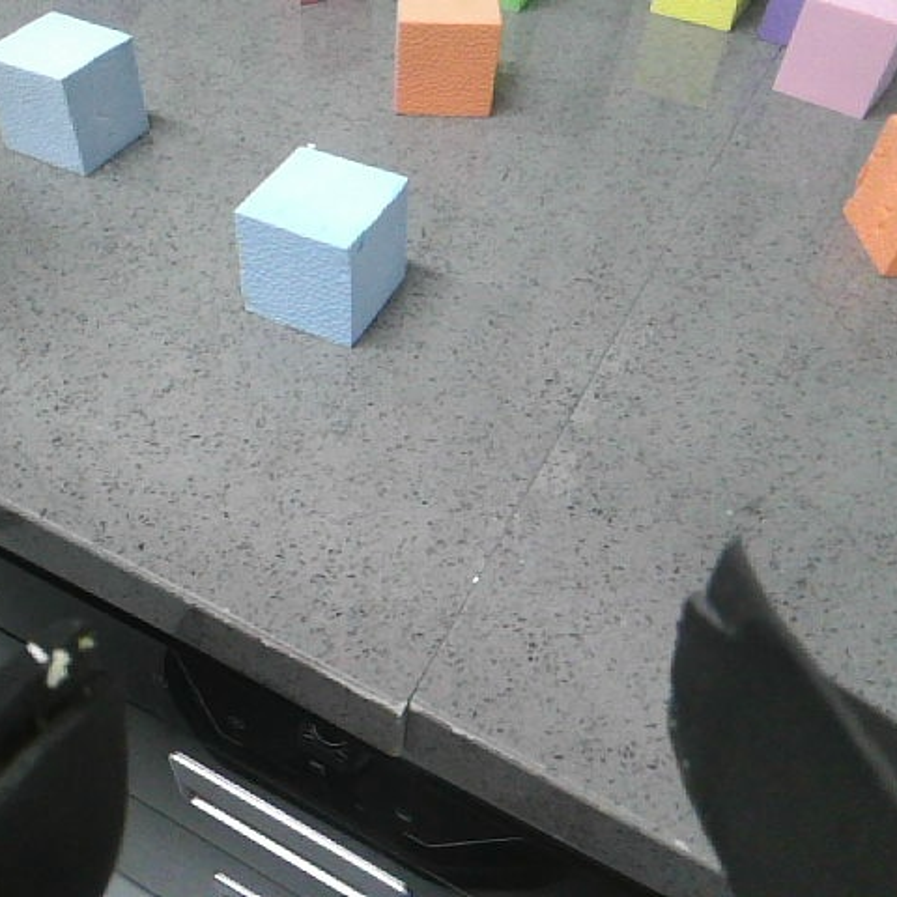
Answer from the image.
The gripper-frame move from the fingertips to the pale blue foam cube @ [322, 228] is 2.7 cm to the left, 1.1 cm up and 30.9 cm forward.
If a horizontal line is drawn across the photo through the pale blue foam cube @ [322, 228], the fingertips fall below it.
